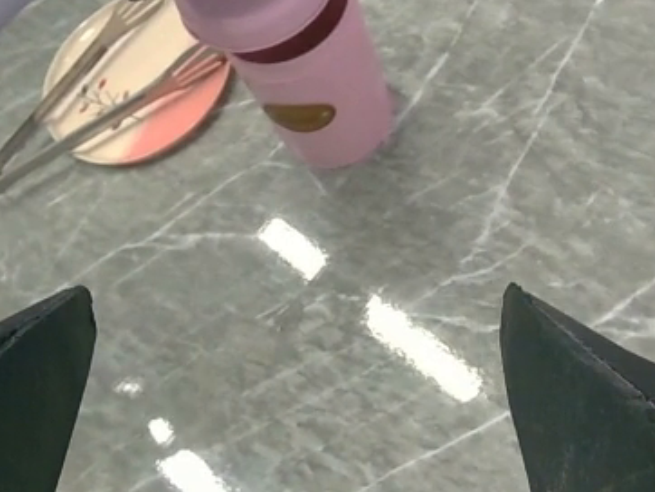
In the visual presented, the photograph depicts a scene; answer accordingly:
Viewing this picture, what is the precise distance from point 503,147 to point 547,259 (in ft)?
0.340

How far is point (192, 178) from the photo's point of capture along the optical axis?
0.655 metres

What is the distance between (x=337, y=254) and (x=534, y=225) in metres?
0.158

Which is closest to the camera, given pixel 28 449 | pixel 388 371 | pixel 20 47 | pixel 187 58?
pixel 28 449

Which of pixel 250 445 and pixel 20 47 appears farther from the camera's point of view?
pixel 20 47

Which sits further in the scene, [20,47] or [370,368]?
[20,47]

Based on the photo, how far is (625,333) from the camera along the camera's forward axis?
1.669 feet

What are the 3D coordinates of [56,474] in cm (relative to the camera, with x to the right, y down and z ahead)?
(-5.0, 4.2, 13.1)

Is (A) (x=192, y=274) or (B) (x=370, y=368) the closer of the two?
(B) (x=370, y=368)

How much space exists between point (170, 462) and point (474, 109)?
0.381 metres

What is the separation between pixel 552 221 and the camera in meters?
0.552

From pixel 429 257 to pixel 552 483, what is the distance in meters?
0.454

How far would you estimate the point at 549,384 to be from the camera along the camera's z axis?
11.7cm

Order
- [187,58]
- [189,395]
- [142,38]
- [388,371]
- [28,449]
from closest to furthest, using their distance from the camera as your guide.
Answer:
[28,449] → [388,371] → [189,395] → [187,58] → [142,38]

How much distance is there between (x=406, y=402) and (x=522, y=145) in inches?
8.96

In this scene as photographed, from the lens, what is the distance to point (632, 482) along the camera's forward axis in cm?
8.7

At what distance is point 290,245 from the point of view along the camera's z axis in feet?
1.981

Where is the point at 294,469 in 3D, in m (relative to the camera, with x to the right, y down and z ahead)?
(-0.025, 0.165, 0.535)

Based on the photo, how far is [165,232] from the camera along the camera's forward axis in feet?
2.105

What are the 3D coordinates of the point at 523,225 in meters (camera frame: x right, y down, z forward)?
(0.153, -0.016, 0.556)

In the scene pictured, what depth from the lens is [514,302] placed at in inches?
5.46

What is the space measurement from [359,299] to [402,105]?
0.589ft

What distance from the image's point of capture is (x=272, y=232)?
61.3cm
